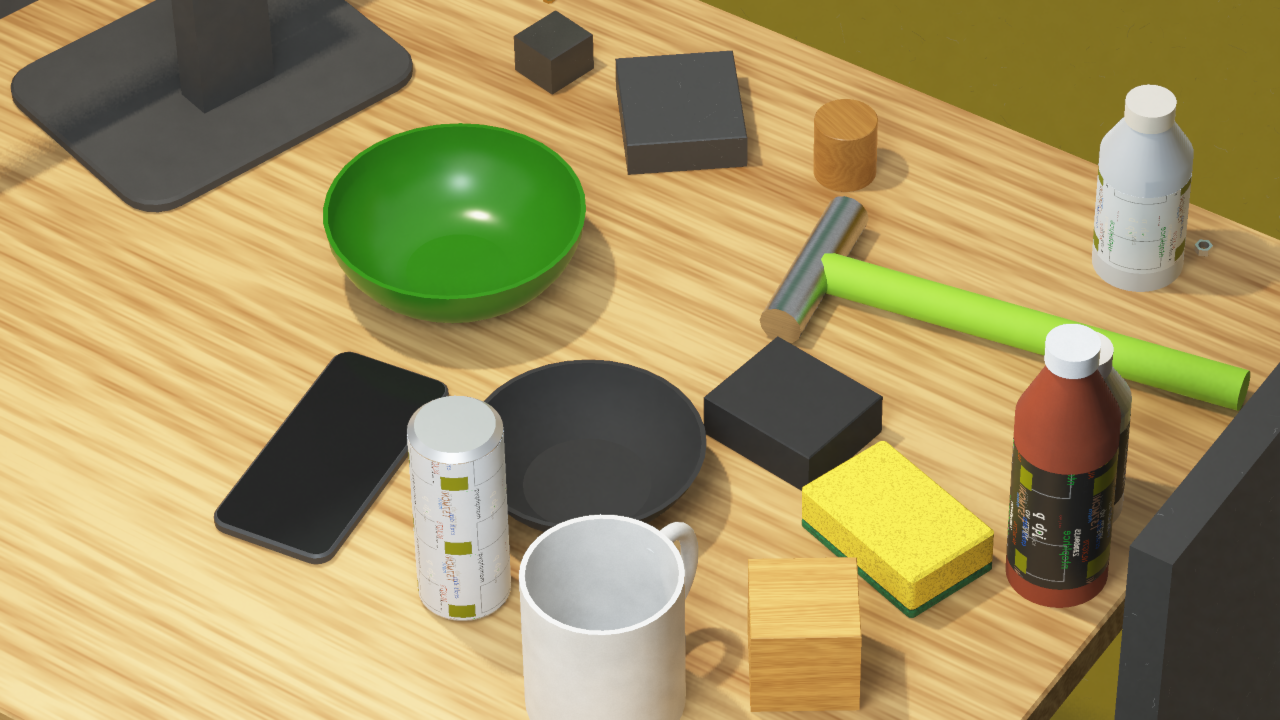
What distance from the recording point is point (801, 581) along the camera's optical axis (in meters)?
2.483

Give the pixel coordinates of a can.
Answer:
(459,507)

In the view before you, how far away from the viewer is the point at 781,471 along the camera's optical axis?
2.620 metres

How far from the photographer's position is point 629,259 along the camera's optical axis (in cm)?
276.4

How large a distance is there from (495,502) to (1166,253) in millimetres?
481

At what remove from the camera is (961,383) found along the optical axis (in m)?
2.681

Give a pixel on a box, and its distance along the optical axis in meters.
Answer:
(792, 414), 2.620 meters

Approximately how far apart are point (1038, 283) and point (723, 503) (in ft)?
0.881

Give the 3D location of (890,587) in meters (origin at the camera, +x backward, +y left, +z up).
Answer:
(-2.544, -0.142, -0.129)

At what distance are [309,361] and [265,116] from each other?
0.218m

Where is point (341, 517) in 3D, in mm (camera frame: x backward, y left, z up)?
(-2596, 172, -91)

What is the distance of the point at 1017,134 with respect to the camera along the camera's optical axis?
9.330 ft

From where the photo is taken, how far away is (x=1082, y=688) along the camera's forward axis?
12.237 feet

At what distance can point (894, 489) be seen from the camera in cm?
257.3

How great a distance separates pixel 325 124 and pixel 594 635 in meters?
0.564

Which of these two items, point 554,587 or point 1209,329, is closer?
point 554,587

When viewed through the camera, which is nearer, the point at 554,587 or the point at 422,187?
the point at 554,587

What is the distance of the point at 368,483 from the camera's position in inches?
102.99

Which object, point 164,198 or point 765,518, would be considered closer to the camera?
point 765,518
